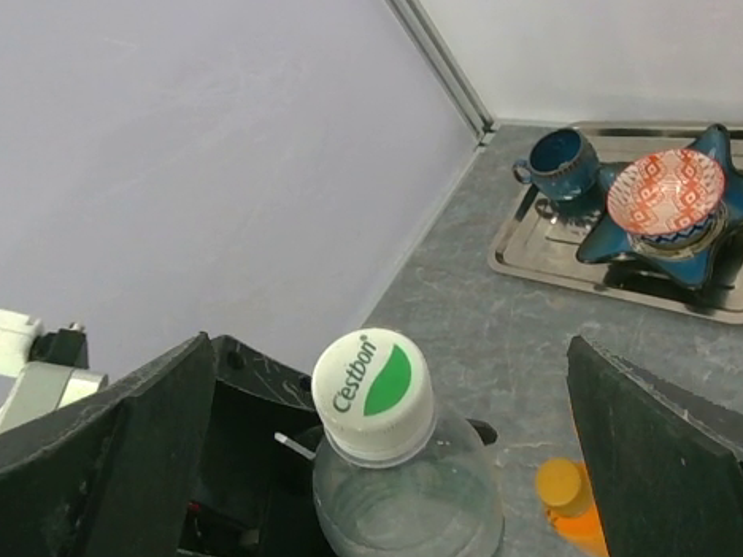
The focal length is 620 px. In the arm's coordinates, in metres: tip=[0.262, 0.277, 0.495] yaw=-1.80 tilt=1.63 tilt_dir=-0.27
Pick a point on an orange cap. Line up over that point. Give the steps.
Orange cap: at (561, 484)
Going straight down, the gripper lands: below the picture
Offset right in the picture ≈ -0.073 m
Offset up in the picture ≈ 0.125 m
Picture right, in the arm's axes = (cos(yaw), sin(yaw)) = (cos(-1.80), sin(-1.80)) = (-0.227, -0.974)
Picture up, in the arm's axes = (-sin(yaw), cos(yaw)) = (0.974, -0.227)
Move = offset right * picture right + offset up * picture up = -0.073 * (-0.227, -0.974) + 0.125 * (0.974, -0.227) = (0.138, 0.043) m
New position = tip + move = (0.262, 0.277) + (0.138, 0.043) = (0.400, 0.320) m
Length of the move = sqrt(0.138^2 + 0.043^2) = 0.145 m
Lined up to begin with (within 0.02 m)? 0.145 >= 0.02, so no
